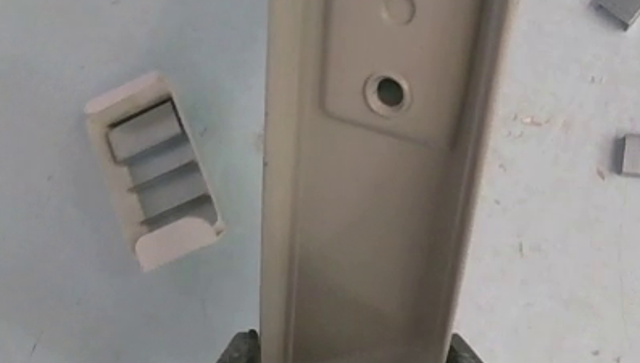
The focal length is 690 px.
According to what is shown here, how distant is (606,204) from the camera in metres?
0.221

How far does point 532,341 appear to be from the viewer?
0.218m

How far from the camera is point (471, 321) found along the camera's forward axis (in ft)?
0.733

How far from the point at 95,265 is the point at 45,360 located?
0.130ft

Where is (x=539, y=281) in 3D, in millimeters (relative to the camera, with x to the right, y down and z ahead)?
(72, 33, 221)

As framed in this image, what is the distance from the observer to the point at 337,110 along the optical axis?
10.9cm

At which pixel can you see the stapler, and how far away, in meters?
(369, 196), 0.113 meters

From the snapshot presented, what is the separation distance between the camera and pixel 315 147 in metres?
0.113

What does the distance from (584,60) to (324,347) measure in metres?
0.153

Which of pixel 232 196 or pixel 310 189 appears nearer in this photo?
pixel 310 189

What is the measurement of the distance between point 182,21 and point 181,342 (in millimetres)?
117

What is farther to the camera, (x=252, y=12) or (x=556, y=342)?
(x=252, y=12)

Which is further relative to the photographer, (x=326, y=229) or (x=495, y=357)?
(x=495, y=357)

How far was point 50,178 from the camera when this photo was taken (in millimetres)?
266

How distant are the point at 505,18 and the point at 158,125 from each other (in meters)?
0.182

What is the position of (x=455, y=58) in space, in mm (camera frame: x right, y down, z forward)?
(19, -17, 100)

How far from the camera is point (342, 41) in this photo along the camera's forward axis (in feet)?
0.342

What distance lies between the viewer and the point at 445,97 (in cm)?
10.2
